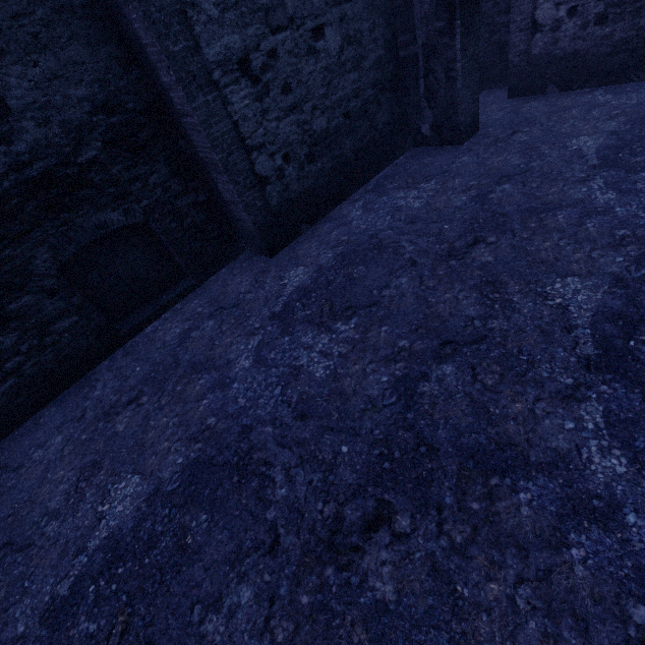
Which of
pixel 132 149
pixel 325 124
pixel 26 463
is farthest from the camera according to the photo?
pixel 325 124

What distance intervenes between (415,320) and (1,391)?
5323 millimetres

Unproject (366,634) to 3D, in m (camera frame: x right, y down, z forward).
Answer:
(0.26, 1.81, 1.89)

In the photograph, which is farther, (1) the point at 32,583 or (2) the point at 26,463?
(2) the point at 26,463

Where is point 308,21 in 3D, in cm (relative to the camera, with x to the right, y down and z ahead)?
(-20, -427, 463)

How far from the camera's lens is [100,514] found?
308 centimetres

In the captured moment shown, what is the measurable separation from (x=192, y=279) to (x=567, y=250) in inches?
210

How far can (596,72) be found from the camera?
5875mm

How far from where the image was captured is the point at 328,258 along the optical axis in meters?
4.92

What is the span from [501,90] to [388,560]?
31.6ft

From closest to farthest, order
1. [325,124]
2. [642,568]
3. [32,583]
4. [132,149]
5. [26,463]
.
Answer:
1. [642,568]
2. [32,583]
3. [26,463]
4. [132,149]
5. [325,124]

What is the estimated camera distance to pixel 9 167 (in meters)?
3.66

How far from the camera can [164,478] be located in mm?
3119

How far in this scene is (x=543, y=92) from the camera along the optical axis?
657 centimetres

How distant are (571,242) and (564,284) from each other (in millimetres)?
690

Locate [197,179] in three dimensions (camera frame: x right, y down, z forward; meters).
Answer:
(-1.95, -2.24, 5.09)

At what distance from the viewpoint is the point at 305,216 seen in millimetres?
5699

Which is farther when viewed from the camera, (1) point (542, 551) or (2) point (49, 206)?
(2) point (49, 206)

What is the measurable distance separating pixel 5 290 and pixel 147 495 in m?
3.14

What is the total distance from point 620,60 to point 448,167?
11.1 ft

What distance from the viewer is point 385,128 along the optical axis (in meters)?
6.25

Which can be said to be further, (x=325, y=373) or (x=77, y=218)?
(x=77, y=218)

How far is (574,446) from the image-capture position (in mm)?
2205
